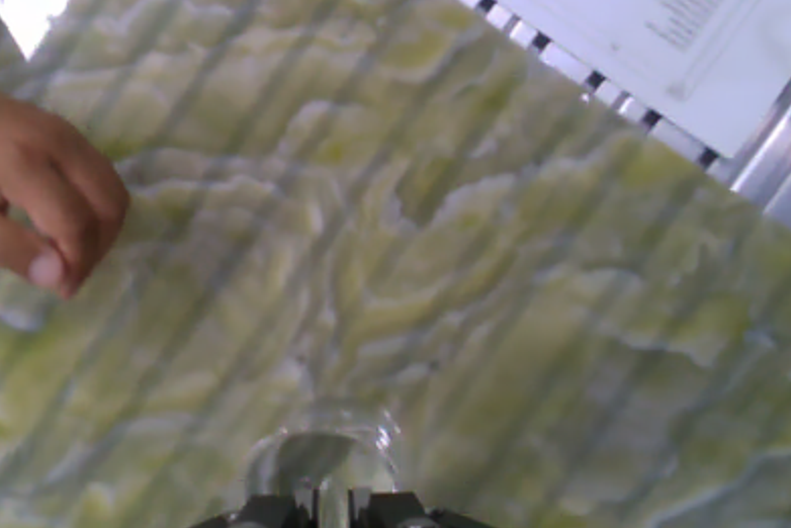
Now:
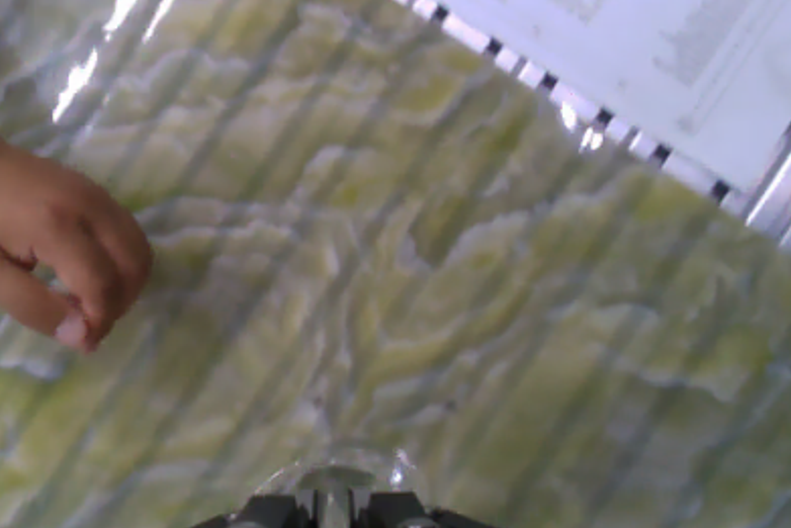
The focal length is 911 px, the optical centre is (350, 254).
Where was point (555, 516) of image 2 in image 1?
[533, 474]
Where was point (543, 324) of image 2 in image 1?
[526, 287]
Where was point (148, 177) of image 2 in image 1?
[126, 126]
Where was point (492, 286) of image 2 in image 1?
[478, 248]
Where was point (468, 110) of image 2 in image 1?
[459, 67]
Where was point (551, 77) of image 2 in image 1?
[543, 38]
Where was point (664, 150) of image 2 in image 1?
[654, 116]
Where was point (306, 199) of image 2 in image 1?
[290, 154]
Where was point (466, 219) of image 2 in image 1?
[453, 180]
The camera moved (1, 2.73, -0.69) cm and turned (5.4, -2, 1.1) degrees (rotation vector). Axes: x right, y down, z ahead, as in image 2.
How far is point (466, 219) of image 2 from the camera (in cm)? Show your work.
Match in image 1: (453, 180)
Lens distortion: small
Corrected for the turn = (453, 180) rotated by (-5.4, 2, -1.1) degrees = (484, 264)
Parallax in y = 264 − 219 = 45 px
Pixels from centre = 264 − 254 = 10 px
Depth = (focal length × move down − pixels from centre × move ahead) ÷ parallax = (911 × 2.73 − 10 × (-0.69)) ÷ 45 = (2487.03 − (-6.9)) ÷ 45 = 2493.93 ÷ 45 = 55.4 cm
